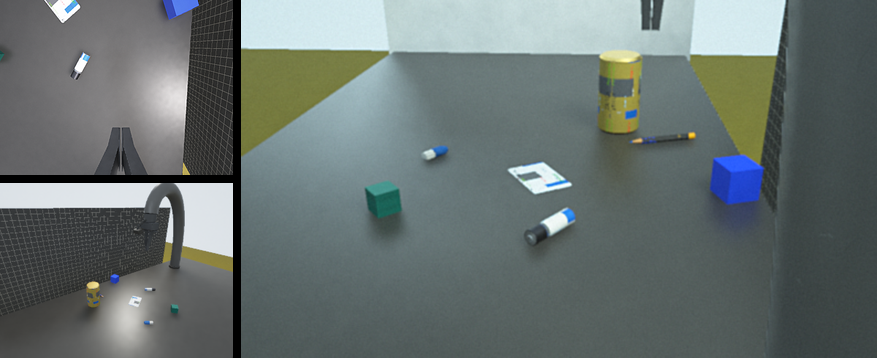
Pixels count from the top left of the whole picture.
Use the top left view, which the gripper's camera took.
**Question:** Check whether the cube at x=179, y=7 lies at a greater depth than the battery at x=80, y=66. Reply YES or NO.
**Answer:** NO

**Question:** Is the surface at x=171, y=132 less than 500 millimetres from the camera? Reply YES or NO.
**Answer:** YES

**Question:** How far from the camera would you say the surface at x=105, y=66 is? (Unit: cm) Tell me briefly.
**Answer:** Looking through the camera, the surface at x=105, y=66 is about 34.2 centimetres away.

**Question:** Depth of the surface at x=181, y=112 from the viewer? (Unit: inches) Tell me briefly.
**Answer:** The camera is separated from the surface at x=181, y=112 by 14.6 inches.

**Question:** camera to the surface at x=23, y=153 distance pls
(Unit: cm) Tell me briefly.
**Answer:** From the viewpoint of this photo, the surface at x=23, y=153 is 42.0 centimetres away.

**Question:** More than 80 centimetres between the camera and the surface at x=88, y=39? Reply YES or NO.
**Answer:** NO

